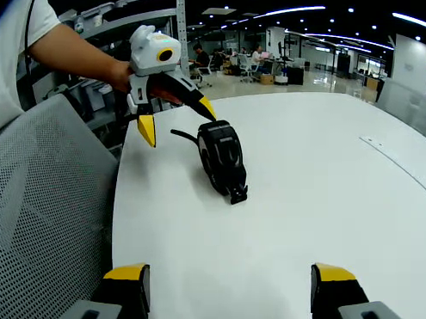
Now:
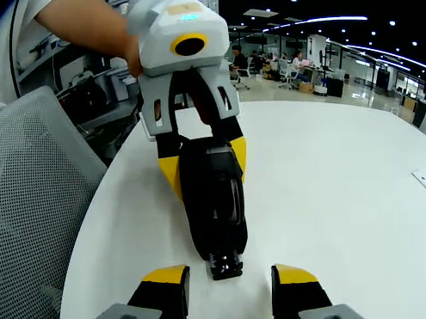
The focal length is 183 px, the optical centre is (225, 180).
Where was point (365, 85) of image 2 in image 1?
[326, 70]
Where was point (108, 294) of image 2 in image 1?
[157, 237]
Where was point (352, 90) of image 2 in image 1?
[313, 77]
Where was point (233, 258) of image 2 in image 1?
[239, 189]
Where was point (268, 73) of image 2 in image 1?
[229, 69]
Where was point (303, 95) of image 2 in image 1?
[264, 86]
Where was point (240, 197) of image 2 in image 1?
[238, 151]
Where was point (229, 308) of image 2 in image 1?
[243, 220]
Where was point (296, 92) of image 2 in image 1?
[257, 84]
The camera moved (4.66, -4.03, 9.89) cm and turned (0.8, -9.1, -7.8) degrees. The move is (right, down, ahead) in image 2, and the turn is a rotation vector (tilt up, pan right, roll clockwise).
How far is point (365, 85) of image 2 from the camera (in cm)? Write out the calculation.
In image 1: (326, 70)
Lens distortion: too large to triangulate
Estimated depth ≈ 380.1 cm
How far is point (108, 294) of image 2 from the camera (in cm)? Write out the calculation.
In image 1: (157, 237)
Lens distortion: too large to triangulate
Estimated depth ≈ 11.6 cm
